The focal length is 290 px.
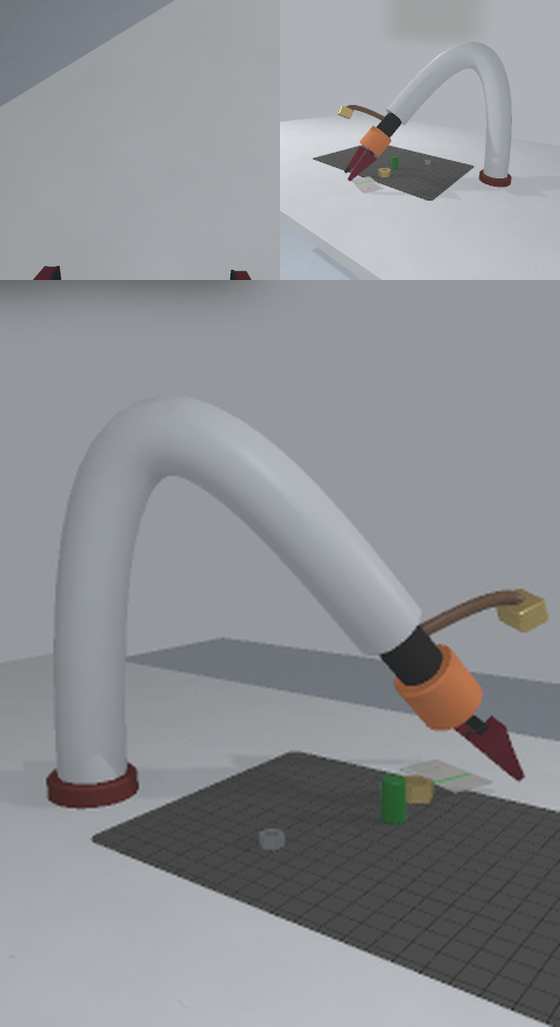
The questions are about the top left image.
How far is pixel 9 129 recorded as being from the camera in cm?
22.2

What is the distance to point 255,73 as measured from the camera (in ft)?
0.631

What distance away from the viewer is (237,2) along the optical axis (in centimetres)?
22.1

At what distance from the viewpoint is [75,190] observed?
0.189 meters

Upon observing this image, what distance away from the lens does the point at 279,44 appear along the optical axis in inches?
7.76

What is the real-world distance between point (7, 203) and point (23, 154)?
0.035m

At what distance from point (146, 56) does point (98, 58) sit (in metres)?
0.039

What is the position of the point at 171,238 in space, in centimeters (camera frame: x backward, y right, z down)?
(-16.3, 1.7, 5.5)

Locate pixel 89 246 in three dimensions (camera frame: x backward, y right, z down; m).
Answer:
(-0.172, -0.029, 0.062)

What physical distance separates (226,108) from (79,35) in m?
1.536

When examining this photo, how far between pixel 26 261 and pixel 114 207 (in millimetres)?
61

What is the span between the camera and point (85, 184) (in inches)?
7.45

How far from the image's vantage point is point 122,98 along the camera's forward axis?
210 mm

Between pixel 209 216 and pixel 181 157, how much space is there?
39 millimetres

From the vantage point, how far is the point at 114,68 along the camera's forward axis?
0.223 meters

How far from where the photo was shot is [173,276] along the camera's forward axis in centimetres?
15.5

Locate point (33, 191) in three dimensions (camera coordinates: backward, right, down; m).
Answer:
(-0.196, -0.069, 0.034)

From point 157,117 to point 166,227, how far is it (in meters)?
0.072
